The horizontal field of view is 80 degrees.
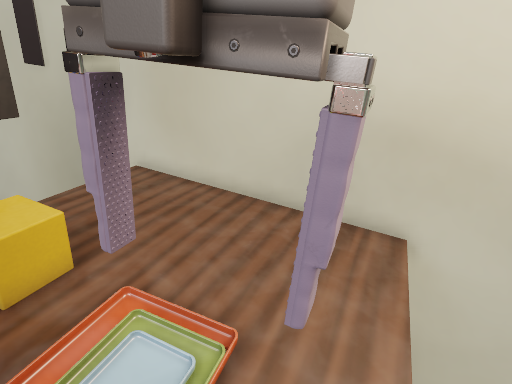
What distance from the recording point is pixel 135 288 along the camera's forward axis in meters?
0.38

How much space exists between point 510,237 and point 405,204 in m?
0.17

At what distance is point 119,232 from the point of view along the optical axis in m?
0.22

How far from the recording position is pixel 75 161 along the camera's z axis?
89.5 centimetres

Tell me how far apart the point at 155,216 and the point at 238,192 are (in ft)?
0.66

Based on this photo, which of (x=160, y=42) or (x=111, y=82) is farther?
(x=111, y=82)

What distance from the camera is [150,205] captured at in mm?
609

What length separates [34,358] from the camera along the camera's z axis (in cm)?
30.3

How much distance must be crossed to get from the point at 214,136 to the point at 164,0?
0.58 m

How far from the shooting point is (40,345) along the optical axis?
0.32 m

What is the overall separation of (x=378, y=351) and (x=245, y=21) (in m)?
0.37

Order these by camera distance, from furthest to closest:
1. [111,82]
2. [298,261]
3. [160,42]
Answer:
[111,82] → [298,261] → [160,42]

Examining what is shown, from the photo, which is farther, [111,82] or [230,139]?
[230,139]

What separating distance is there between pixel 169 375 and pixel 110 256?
0.747ft

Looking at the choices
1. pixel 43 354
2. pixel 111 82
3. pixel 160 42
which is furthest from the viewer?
pixel 43 354

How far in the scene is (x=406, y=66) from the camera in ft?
1.60

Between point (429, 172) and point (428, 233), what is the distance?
0.12m

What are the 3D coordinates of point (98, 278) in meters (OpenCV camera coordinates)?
(-0.212, 0.116, 0.411)

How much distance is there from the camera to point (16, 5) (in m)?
0.77

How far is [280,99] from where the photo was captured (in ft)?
1.93

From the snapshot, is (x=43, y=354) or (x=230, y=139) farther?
(x=230, y=139)

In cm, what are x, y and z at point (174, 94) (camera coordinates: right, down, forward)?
(-18.1, -21.6, 68.0)

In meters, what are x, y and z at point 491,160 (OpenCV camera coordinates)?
(0.373, -0.050, 0.485)
